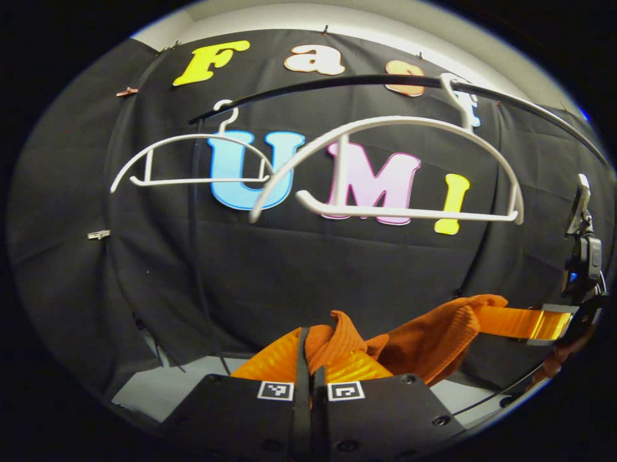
The camera's distance to the surface at x=213, y=270 comes out to 69.9 cm.
Seen from the camera, of the surface at x=256, y=132 and the surface at x=174, y=353 the further one is the surface at x=174, y=353.
From the lens, the surface at x=348, y=338 is about 10.4 cm away.
The surface at x=276, y=362 is at a depth of 8.3 cm.
The surface at x=173, y=111 lies at roughly 52.9 cm from the camera.
The estimated depth of the surface at x=285, y=227 from the camera is 67.1 cm.
